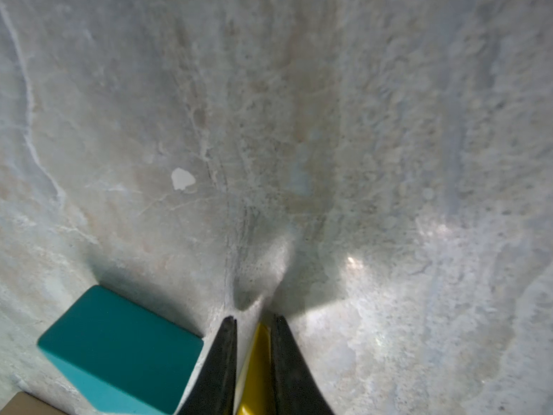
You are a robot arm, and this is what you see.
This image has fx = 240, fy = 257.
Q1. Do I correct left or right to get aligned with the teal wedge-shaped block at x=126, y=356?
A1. Left.

